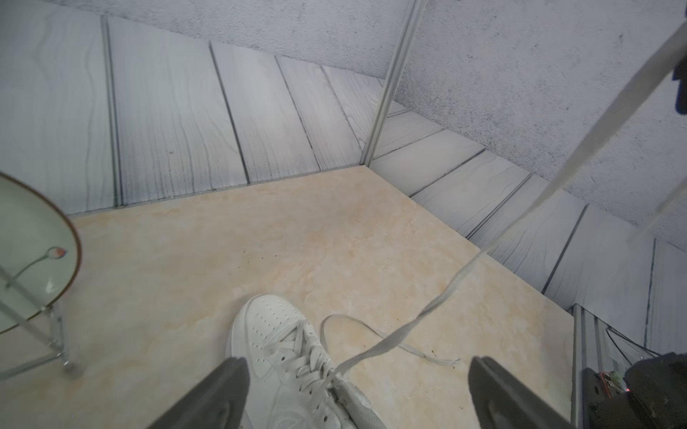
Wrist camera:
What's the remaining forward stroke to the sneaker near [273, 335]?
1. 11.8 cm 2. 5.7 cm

1.

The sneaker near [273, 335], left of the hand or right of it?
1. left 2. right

1.

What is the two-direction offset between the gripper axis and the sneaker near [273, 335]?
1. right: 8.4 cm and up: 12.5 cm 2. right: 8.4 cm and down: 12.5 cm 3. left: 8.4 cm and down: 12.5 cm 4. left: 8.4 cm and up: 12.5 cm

3.

